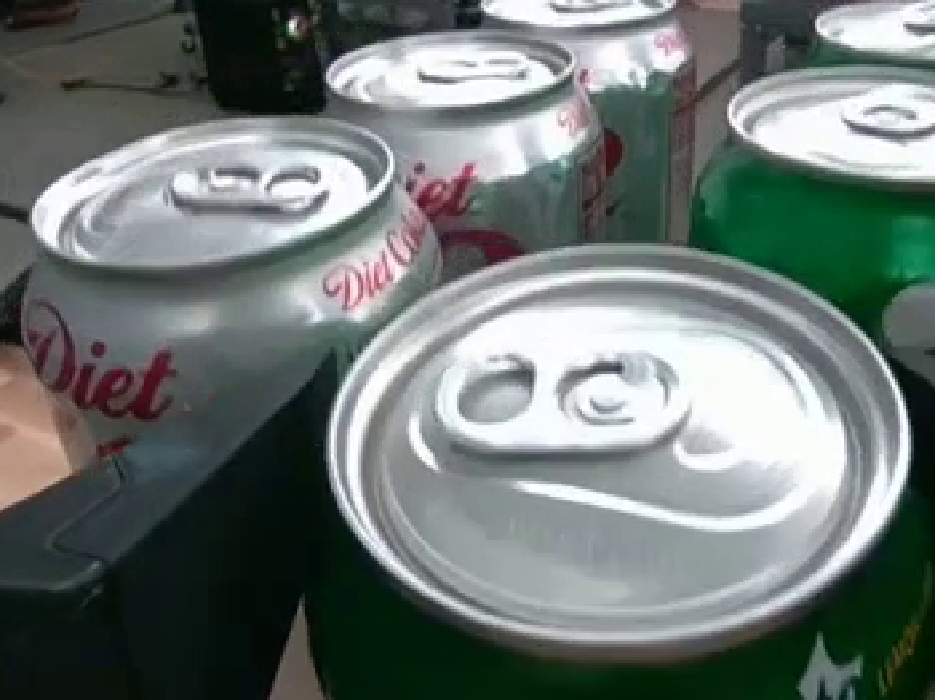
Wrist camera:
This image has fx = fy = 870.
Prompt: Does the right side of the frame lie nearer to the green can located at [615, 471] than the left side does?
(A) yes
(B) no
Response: A

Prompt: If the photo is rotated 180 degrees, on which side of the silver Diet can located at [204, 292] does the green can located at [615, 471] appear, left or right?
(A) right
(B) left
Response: B

